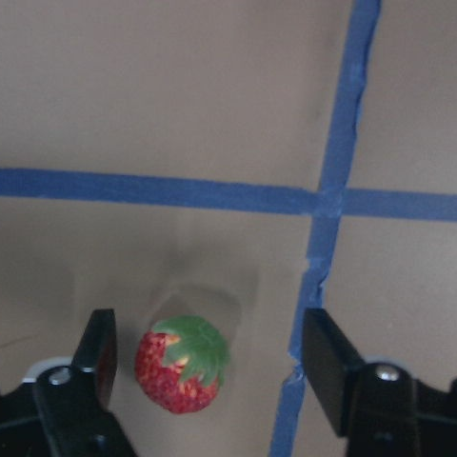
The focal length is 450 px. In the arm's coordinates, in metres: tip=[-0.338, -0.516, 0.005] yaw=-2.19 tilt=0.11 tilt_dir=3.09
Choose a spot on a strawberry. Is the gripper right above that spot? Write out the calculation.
Strawberry: at (183, 352)
Going straight down, the gripper lands at: (208, 334)
Error right in the image ≈ -0.010 m
Error up in the image ≈ 0.003 m
Image right, in the arm's axes = (cos(yaw), sin(yaw)) = (cos(-2.19), sin(-2.19)) = (-0.580, -0.814)
Image up, in the arm's axes = (-sin(yaw), cos(yaw)) = (0.814, -0.580)
Move = error right · image right + error up · image up = -0.010 · (-0.580, -0.814) + 0.003 · (0.814, -0.580) = (0.008, 0.006) m
Target = tip + move = (-0.338, -0.516) + (0.008, 0.006) = (-0.330, -0.510) m
Length of the move = √(0.008² + 0.006²) = 0.010 m
Lined up (within 0.02 m)? 0.010 < 0.02, so yes
